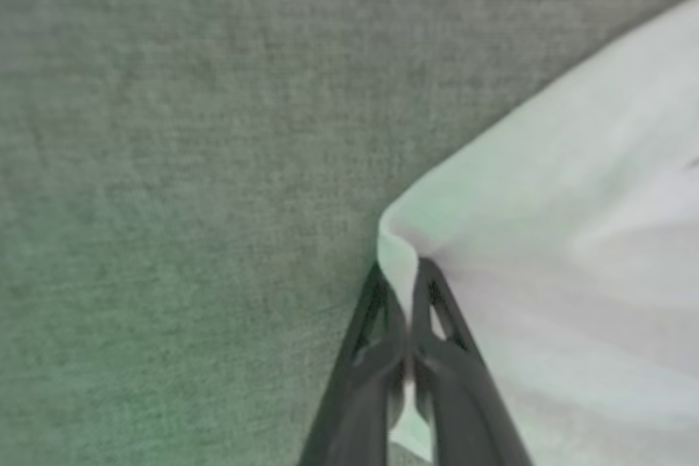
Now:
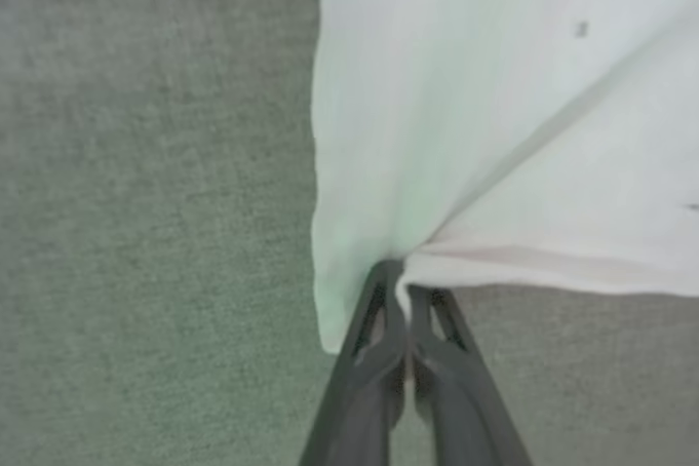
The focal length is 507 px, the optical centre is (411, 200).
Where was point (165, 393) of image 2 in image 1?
out of view
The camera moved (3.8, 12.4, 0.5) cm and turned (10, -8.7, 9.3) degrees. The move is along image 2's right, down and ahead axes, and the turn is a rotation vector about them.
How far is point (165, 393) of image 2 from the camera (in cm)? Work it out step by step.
Same point in image 1: out of view, so can't triangulate
Depth by eye ≈ 12.1 cm
